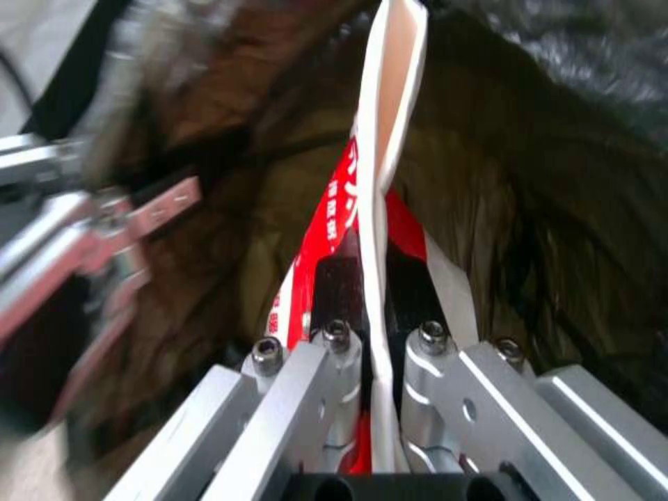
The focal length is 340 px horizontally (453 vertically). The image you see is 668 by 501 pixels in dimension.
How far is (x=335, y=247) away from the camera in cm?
12.5

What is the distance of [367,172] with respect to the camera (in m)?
0.115

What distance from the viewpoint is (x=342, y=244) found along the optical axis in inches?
4.86

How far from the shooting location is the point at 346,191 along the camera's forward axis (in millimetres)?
131

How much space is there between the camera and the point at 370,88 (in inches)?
4.71
